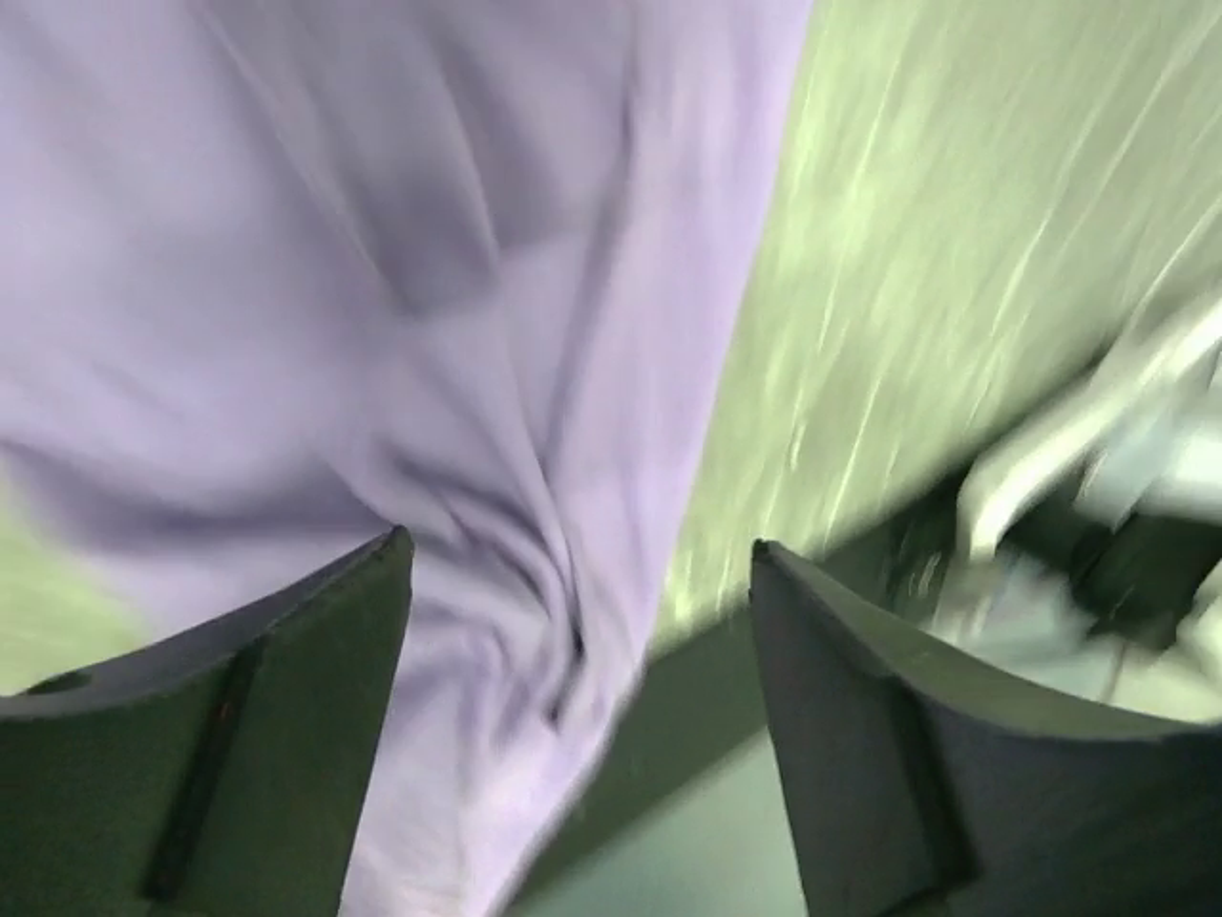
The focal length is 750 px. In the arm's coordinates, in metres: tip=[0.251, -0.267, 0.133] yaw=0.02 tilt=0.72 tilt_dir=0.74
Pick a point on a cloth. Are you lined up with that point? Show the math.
Cloth: at (358, 266)
Spot straight below the gripper: (394, 392)
Error right in the picture: about -0.007 m
Error up in the picture: about 0.040 m
Picture right, in the arm's axes = (cos(yaw), sin(yaw)) = (cos(0.02), sin(0.02)) = (1.000, 0.020)
Picture up, in the arm's axes = (-sin(yaw), cos(yaw)) = (-0.020, 1.000)
Move = error right * picture right + error up * picture up = -0.007 * (1.000, 0.020) + 0.040 * (-0.020, 1.000) = (-0.008, 0.040) m
Target = tip + move = (0.251, -0.267) + (-0.008, 0.040) = (0.243, -0.227) m
Distance to move = sqrt((-0.008)^2 + 0.040^2) = 0.041 m
Lined up (within 0.02 m)? 0.041 >= 0.02, so no
